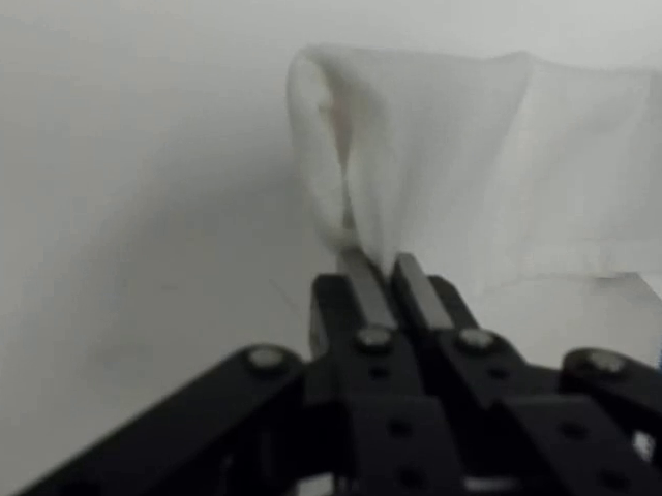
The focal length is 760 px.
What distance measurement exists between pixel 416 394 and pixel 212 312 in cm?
23.4

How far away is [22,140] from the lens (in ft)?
1.10

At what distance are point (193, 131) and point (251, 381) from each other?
0.24m

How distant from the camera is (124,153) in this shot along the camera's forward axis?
33.7 centimetres

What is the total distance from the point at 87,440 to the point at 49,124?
14.7 cm

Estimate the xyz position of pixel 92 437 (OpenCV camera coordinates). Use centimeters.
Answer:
(-10.9, 8.7, 33.9)

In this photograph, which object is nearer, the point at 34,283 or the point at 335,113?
the point at 335,113

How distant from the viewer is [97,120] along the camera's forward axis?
33.6 cm

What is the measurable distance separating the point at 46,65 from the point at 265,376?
10.68 inches

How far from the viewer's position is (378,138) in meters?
0.17

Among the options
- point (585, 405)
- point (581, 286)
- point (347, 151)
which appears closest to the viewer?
point (585, 405)

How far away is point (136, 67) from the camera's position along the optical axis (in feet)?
1.10

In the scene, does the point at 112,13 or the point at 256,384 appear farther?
the point at 112,13

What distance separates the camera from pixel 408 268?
0.16 meters

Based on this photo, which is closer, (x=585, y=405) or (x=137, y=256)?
(x=585, y=405)

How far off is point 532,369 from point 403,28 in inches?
9.35

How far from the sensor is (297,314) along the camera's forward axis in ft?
1.11

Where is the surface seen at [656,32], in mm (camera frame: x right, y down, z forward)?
(134, -90, 333)

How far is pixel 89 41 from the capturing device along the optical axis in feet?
1.10

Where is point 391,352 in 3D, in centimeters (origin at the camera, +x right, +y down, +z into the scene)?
(1.0, 1.7, 12.8)

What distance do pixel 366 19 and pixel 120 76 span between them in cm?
11.4

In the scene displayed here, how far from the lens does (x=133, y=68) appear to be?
0.34 metres

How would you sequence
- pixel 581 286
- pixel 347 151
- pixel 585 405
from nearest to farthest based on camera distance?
pixel 585 405, pixel 347 151, pixel 581 286
